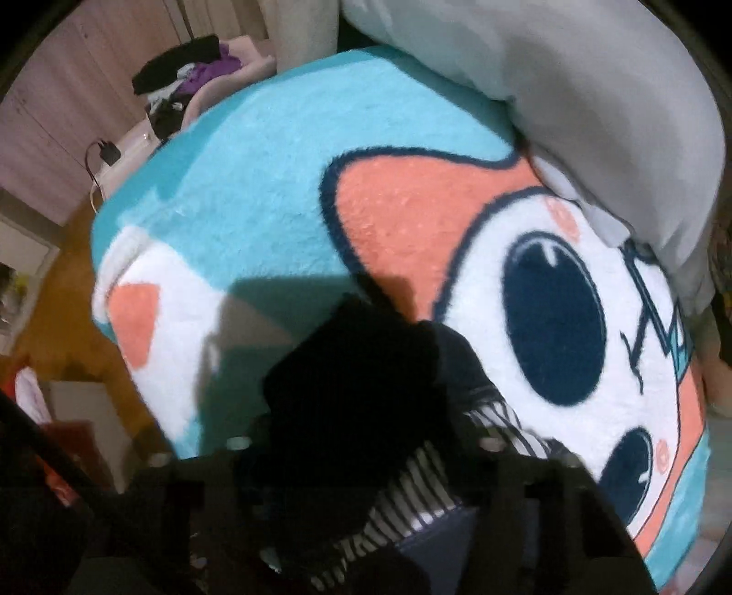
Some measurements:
the spot at x=153, y=165 distance from viewpoint (centimetres): 14.2
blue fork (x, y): blue fork not found
3D distance between the spot at x=210, y=358 and the fleece blanket at pixel x=284, y=182 (centimetres): 9.9
point-to-point distance the spot at x=452, y=246–the spot at x=157, y=224 (centimetres): 17.4
